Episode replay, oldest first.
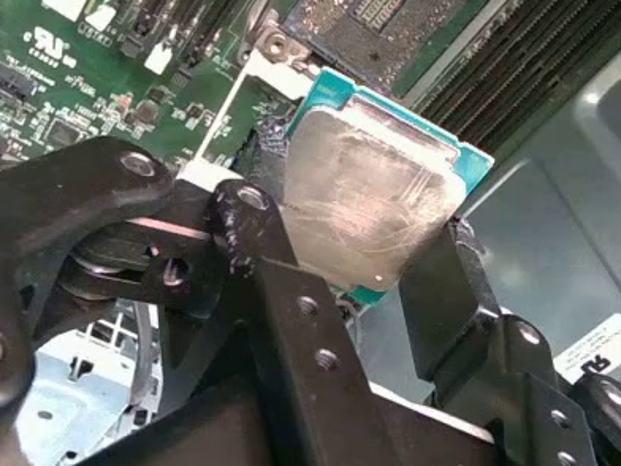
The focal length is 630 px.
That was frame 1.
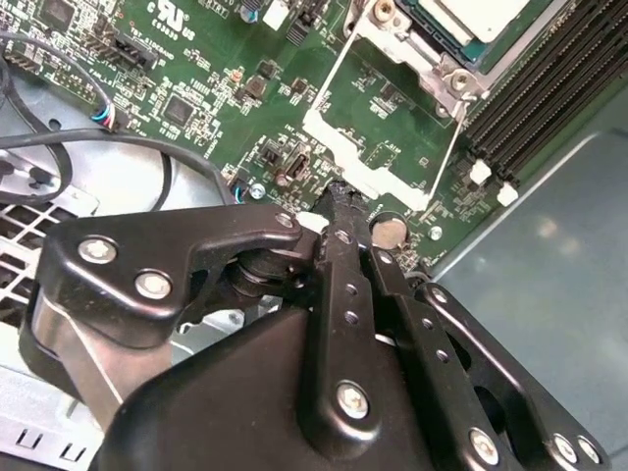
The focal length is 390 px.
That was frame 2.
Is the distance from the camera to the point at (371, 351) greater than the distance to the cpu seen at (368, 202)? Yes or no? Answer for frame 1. yes
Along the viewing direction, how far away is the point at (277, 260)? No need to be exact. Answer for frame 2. 4 in
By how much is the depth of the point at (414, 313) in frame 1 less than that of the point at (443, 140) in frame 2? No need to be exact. 2 in
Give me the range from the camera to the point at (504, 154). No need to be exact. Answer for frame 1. 11 in
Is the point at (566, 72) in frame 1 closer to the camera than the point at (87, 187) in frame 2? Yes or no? no
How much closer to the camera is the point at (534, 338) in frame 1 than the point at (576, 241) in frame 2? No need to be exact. 2 in
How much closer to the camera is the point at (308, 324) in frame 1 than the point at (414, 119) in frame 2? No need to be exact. 4 in
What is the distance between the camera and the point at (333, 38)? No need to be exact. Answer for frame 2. 7 in
